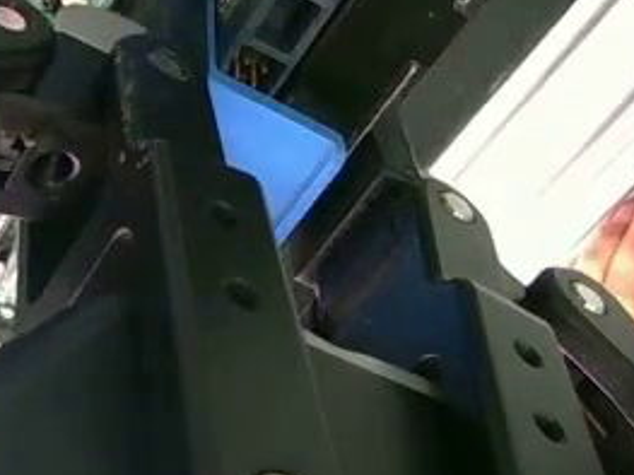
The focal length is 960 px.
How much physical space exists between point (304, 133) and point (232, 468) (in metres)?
0.063

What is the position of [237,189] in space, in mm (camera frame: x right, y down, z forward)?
(-8, -5, 94)

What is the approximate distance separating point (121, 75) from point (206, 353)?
0.044m

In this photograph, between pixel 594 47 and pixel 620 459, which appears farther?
pixel 594 47

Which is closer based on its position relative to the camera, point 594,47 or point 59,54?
point 59,54

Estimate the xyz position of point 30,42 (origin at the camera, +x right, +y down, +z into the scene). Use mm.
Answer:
(-32, -21, 101)

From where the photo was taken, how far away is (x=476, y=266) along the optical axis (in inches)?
4.67

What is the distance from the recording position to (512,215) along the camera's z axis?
0.484m

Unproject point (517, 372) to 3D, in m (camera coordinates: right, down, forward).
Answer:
(0.018, 0.012, 0.094)

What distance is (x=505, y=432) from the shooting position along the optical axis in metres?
0.086

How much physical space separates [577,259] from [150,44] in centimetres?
41.3

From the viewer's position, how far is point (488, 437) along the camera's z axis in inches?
3.39

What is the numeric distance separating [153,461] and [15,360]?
0.043ft

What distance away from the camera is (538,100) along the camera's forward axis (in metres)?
0.445

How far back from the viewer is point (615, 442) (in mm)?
116

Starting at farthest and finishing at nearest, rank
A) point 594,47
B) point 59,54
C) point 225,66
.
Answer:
point 594,47 > point 225,66 > point 59,54

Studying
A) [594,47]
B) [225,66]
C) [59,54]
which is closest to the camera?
[59,54]

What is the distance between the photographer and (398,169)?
13.2 centimetres

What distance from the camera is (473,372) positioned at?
3.70 inches

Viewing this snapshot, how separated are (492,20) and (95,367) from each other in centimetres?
17.3

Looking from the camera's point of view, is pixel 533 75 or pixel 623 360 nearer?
pixel 623 360

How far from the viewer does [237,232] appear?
8.8 cm
